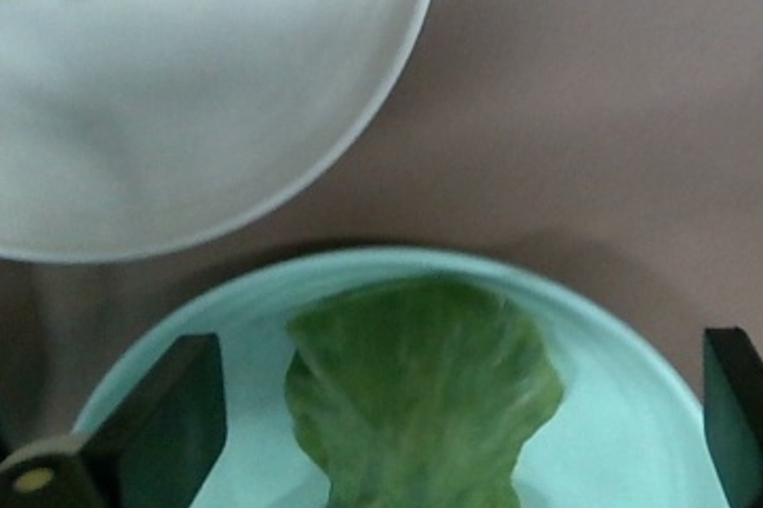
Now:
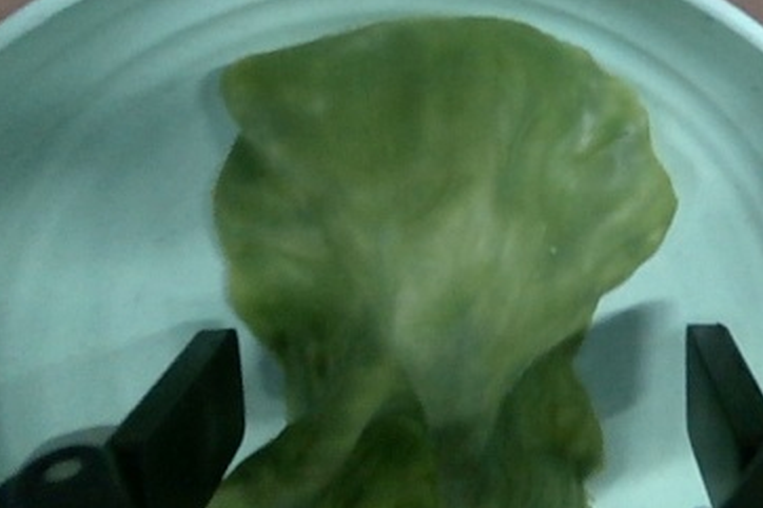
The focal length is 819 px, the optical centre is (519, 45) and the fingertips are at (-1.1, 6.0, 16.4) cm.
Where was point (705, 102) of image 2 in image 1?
[574, 332]
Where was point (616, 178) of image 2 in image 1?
[521, 377]
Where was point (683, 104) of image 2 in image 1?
[568, 324]
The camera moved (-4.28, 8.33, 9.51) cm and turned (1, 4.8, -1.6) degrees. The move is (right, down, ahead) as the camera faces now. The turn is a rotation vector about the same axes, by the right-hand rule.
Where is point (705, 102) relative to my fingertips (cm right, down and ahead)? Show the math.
Same point in image 1: (574, 332)
Lens distortion: small
Without the rotation = (574, 332) rotated by (-1, -4.8, 1.6) degrees = (497, 348)
Parallax in y = 348 - 102 = 246 px
Pixels from centre = 348 - 45 = 303 px
Depth = (focal length * move down - pixels from centre * move ahead) / parallax = (819 * 8.33 - 303 * 9.51) / 246 = (6822.27 - 2881.53) / 246 = 3940.74 / 246 = 16.0 cm
Right of the camera = (x - centre x) * depth / focal length = (705 - 519) * 16.0 / 819 = 3.6 cm
Down from the camera = (y - centre y) * depth / focal length = (102 - 45) * 16.0 / 819 = 1.1 cm
From the fingertips = (right, down, depth) - fingertips = (3.6, 1.1, 16.0) - (-1.1, 6.0, 16.4) = (4.7, -4.9, -0.4) cm
Between the fingers? no
